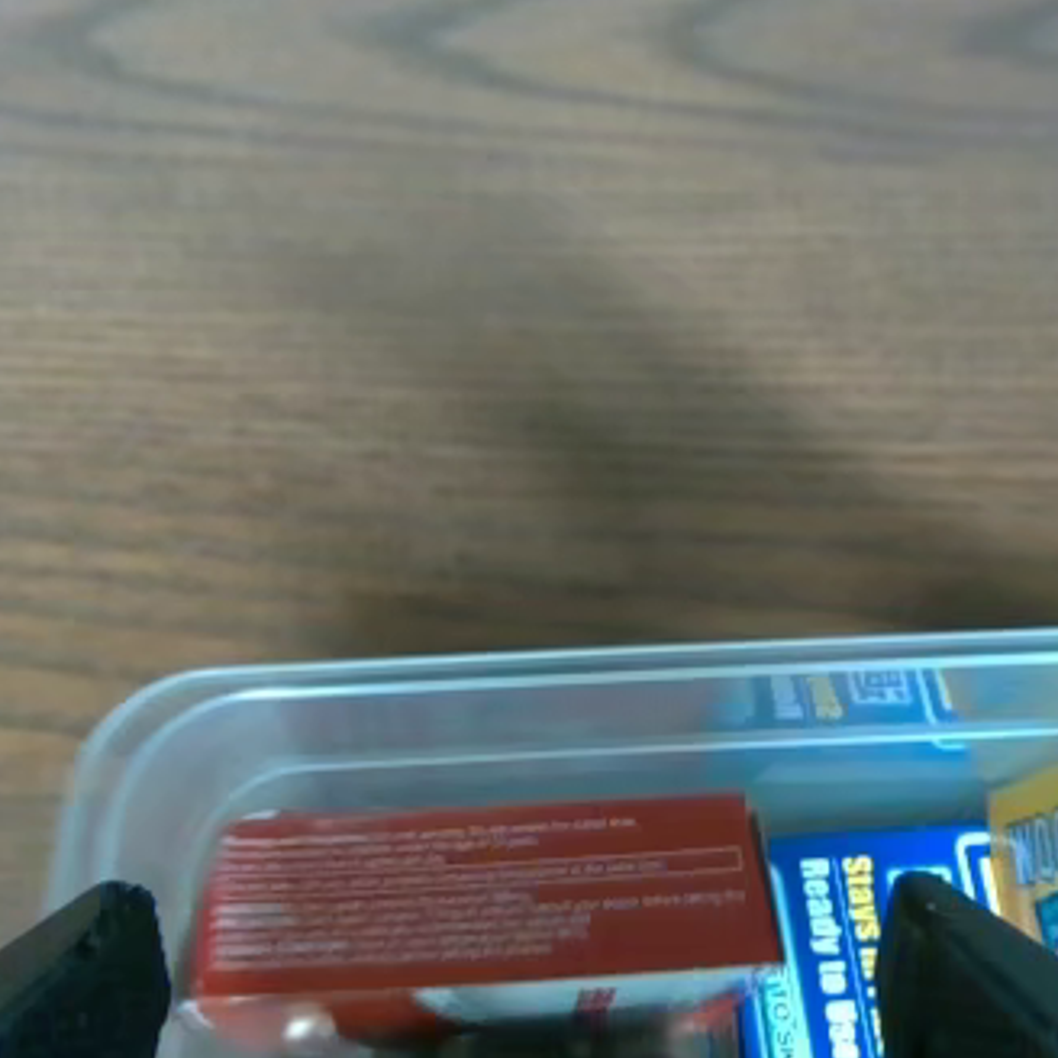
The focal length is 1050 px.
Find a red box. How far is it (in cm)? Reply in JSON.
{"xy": [404, 920], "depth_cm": 15.4}
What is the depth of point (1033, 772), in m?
0.193
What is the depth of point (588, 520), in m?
0.269
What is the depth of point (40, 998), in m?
0.073
